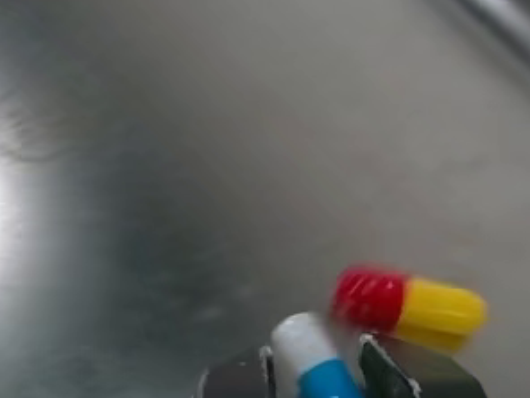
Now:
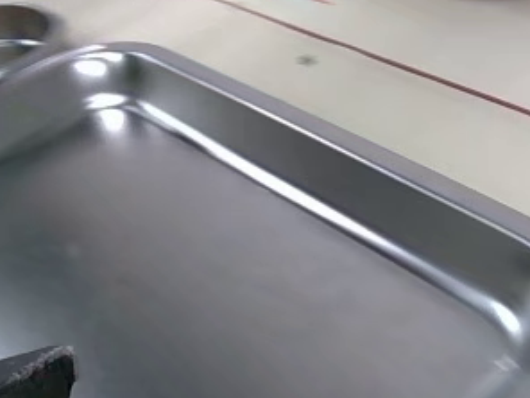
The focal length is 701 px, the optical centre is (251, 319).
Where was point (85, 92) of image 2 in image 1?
out of view
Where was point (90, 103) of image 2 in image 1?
out of view
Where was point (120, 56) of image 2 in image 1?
out of view
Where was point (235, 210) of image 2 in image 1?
out of view
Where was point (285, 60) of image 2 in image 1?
out of view
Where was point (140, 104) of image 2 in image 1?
out of view
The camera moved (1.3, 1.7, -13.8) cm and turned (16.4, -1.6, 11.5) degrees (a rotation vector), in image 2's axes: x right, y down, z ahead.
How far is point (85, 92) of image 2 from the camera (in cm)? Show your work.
In image 1: out of view, so can't triangulate
Depth ≈ 37.0 cm
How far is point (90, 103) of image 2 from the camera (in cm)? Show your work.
In image 1: out of view, so can't triangulate
Depth ≈ 37.1 cm
